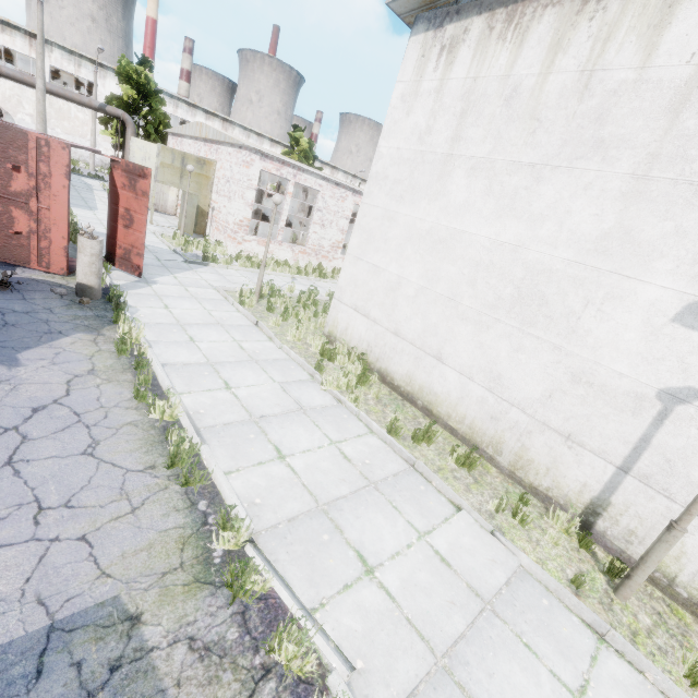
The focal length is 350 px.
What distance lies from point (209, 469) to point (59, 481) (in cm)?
155

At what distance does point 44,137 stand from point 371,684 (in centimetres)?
1132

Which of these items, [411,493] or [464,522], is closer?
[464,522]

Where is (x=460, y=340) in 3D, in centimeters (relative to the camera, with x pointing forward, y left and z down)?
(723, -232, -17)

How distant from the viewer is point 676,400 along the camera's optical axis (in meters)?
4.88

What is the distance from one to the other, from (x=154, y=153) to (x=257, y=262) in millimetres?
11940

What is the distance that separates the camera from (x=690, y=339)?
4.76 meters

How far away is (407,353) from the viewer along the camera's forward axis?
823 cm

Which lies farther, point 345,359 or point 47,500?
point 345,359

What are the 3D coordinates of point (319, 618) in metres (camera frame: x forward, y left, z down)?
(3.36, 0.29, 2.60)

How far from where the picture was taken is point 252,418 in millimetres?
5914

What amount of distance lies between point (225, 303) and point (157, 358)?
14.9 feet

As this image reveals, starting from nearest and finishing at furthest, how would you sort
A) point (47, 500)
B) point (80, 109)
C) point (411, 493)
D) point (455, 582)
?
point (47, 500) < point (455, 582) < point (411, 493) < point (80, 109)

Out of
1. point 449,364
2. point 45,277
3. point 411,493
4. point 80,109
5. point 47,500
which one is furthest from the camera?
point 80,109

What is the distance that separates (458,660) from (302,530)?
6.56 ft

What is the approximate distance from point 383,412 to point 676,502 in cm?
470

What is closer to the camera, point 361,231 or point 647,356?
point 647,356

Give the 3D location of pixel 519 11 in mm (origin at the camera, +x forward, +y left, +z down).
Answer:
(6238, -3051, -6034)

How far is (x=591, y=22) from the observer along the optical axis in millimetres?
5473

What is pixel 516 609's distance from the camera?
4.09 m

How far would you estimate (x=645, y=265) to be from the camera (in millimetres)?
5086

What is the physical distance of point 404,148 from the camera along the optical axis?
815 cm

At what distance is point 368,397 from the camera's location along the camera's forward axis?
7.88 m
